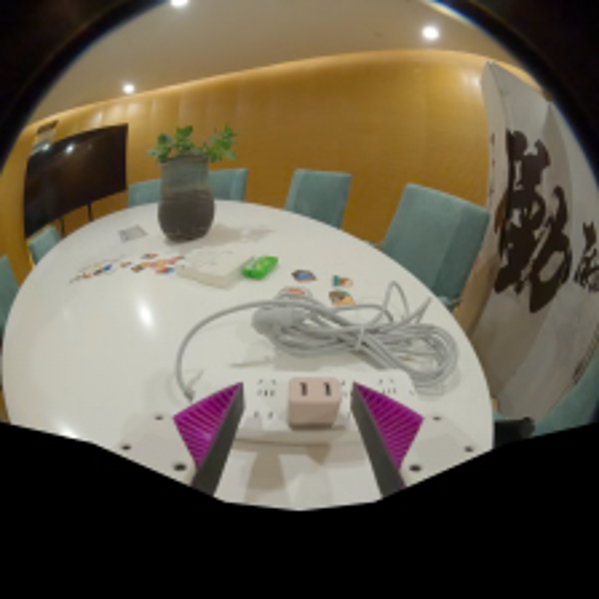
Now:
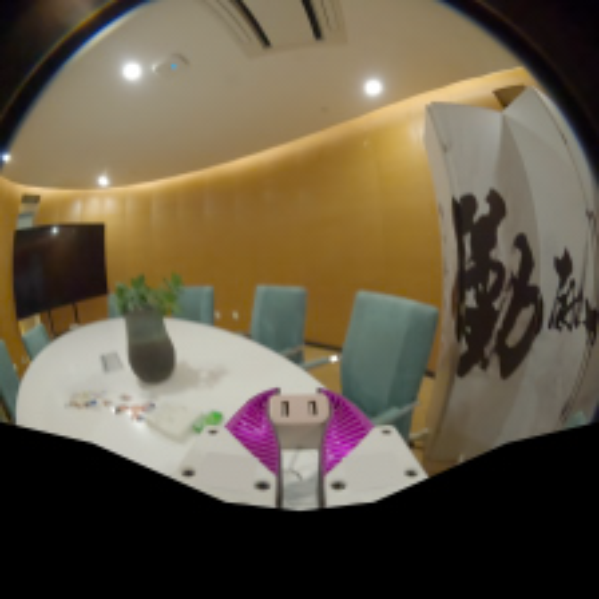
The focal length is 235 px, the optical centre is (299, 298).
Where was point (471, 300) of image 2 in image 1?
[517, 219]
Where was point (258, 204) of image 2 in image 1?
[295, 104]
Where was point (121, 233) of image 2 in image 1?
[145, 133]
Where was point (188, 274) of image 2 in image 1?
[213, 166]
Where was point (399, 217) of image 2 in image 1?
[443, 140]
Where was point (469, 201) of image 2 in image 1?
[521, 138]
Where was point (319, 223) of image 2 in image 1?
[360, 127]
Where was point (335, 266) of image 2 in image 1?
[372, 170]
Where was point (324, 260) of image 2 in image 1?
[361, 163]
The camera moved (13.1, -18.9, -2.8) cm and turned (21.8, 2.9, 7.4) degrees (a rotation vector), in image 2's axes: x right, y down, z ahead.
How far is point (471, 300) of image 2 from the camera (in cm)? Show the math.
Match in image 1: (517, 219)
Lens distortion: too large to triangulate
Depth by eye ≈ 71.8 cm
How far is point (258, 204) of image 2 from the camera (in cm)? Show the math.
Match in image 1: (295, 104)
Lens distortion: too large to triangulate
Depth by eye ≈ 308.0 cm
